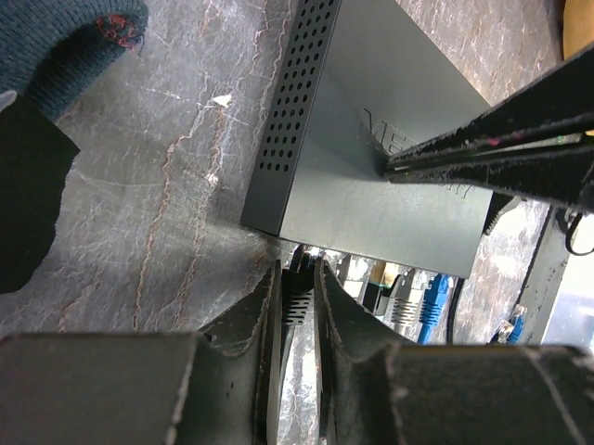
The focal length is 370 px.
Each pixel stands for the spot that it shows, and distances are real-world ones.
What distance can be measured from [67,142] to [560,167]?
0.383 ft

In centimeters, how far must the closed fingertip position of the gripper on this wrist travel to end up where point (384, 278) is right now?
5.3

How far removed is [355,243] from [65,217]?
100mm

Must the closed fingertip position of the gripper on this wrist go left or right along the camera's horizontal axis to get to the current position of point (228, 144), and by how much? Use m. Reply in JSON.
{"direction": "left", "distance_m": 0.025}

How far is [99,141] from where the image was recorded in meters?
0.105

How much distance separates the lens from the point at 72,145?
3.30 inches

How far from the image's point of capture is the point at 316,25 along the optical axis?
128 millimetres

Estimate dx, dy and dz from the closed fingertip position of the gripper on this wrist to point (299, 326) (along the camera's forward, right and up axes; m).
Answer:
(0.023, 0.000, -0.030)

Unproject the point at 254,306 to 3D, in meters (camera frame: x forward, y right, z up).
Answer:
(0.097, -0.013, -0.022)

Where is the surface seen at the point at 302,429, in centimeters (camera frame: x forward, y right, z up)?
(18.6, 0.0, -10.6)

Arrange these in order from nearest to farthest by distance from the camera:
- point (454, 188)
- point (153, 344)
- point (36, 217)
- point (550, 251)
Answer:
point (153, 344) < point (36, 217) < point (454, 188) < point (550, 251)

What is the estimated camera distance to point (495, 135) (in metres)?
0.102

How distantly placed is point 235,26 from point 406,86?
0.072m

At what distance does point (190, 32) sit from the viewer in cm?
11.6

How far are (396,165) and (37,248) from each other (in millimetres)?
119

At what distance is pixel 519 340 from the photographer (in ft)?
1.283

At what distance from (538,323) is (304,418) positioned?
0.373 metres

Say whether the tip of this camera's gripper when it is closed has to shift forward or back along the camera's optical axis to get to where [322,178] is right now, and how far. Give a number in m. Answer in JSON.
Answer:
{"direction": "back", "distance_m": 0.020}

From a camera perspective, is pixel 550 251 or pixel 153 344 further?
pixel 550 251

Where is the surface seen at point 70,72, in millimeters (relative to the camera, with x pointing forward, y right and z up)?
(88, -57, 37)

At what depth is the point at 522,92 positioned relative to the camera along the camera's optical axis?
0.309ft

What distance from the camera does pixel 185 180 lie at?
0.404 feet

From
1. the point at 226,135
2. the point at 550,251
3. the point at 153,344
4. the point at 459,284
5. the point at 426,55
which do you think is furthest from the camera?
the point at 550,251

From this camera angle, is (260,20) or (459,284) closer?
(260,20)

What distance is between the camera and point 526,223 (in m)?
0.354

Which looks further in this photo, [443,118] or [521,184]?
[443,118]

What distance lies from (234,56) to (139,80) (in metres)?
0.035
